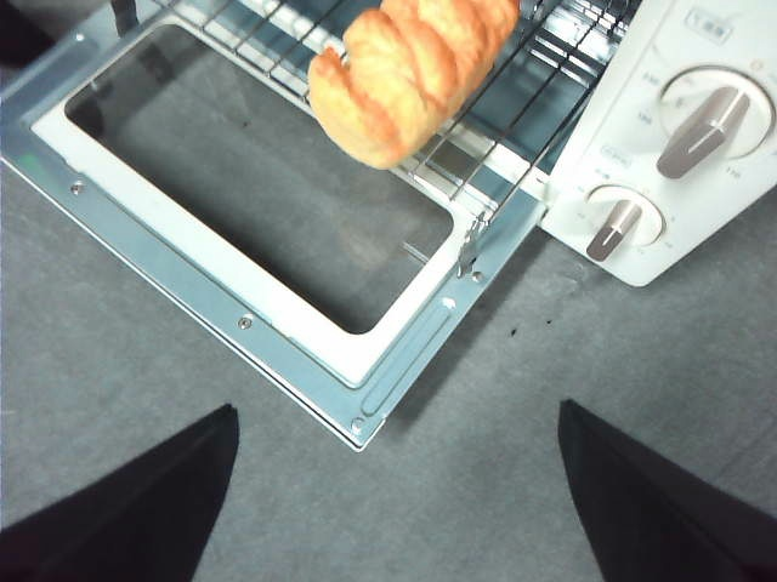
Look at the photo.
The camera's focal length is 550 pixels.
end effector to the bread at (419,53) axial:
0.15 m
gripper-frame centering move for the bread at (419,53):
0.01 m right / 0.08 m up
